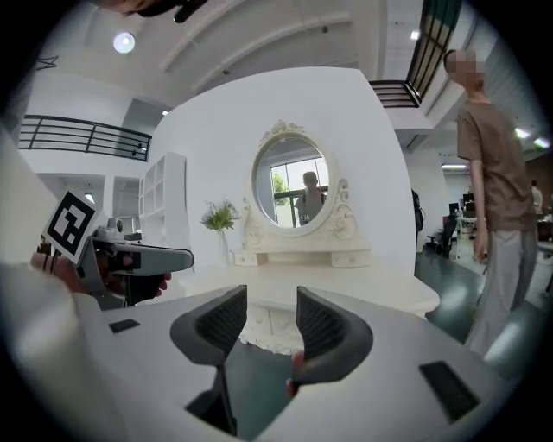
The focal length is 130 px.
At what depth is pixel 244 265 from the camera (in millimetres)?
698

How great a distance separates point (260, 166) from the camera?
0.789 metres

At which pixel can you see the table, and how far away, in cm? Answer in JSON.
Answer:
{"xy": [346, 281], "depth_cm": 38.9}

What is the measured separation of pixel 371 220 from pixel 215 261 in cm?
118.6

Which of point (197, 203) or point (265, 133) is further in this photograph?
point (197, 203)

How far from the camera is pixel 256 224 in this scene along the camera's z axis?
794mm

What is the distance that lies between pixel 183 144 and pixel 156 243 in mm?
1463

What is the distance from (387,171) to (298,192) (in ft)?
1.606

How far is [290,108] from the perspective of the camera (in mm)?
673

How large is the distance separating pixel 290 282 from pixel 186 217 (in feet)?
4.400

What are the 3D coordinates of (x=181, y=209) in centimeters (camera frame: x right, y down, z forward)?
(-100.1, -14.3, 122.1)

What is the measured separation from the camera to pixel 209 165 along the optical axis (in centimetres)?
102.1

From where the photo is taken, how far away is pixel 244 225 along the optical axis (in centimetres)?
82.2

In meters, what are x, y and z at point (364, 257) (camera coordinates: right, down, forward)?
(0.373, 0.146, 0.472)

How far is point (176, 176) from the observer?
1.178 metres

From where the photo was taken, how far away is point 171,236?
3.624 ft

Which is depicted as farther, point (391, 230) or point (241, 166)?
point (241, 166)

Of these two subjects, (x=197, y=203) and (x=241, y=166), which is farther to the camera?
(x=197, y=203)
